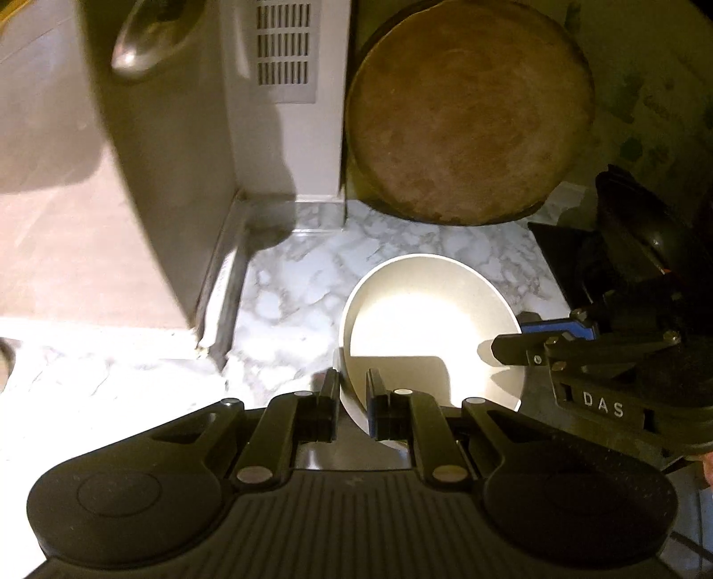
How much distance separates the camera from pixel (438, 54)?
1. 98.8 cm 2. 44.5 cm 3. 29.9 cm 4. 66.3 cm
3

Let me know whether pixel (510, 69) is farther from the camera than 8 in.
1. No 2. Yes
2

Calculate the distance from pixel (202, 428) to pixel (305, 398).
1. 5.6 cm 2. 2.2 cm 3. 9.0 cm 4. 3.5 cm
4

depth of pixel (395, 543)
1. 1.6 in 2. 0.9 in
1

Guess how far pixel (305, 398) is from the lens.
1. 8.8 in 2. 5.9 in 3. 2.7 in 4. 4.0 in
4

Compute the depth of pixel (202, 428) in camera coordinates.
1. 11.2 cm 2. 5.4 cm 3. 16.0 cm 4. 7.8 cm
4

